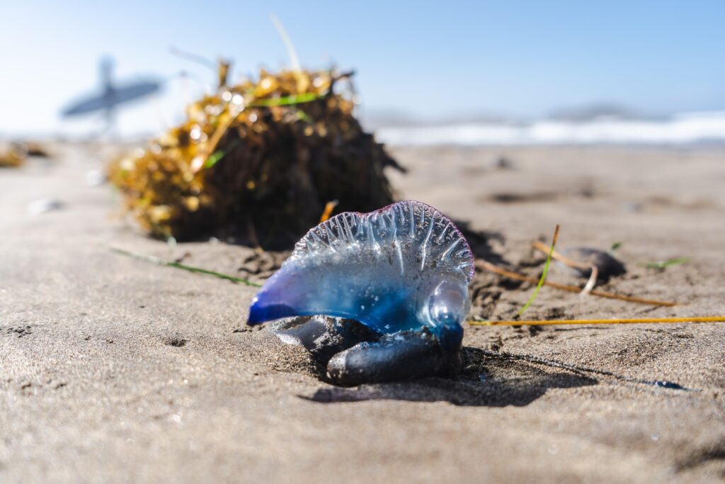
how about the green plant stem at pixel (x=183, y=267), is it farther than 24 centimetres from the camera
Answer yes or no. yes
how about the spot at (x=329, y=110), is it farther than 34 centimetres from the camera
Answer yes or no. yes
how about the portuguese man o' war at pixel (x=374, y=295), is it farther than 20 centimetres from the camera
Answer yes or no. yes
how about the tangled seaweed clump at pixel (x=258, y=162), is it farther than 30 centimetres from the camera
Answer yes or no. yes
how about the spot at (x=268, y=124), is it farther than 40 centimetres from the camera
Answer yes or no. yes
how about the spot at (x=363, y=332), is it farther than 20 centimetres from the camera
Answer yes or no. yes
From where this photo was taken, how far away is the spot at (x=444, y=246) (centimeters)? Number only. 46.2
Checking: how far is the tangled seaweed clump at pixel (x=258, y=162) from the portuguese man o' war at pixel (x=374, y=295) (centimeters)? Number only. 28.1
